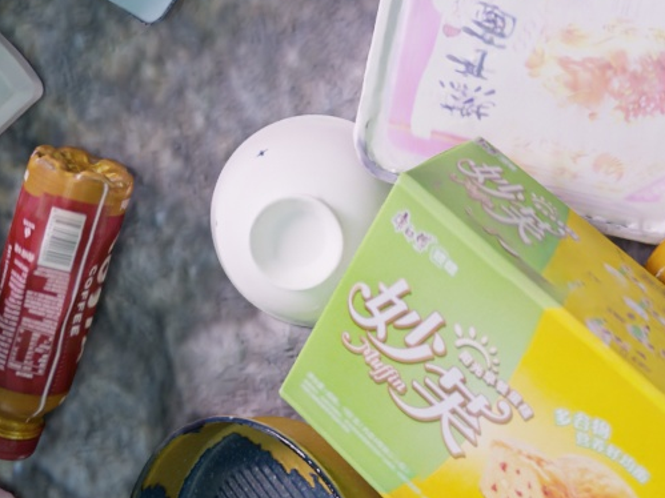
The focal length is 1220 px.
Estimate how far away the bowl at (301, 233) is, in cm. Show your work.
Endpoints: (349, 120), (247, 300)
True span ~ 10.8 cm
Apparent span = sqrt((349 - 247)**2 + (300 - 120)**2) = 207 px
Distance = focal length * true span / apparent span = 1220 * 10.8 / 207 = 63.7 cm
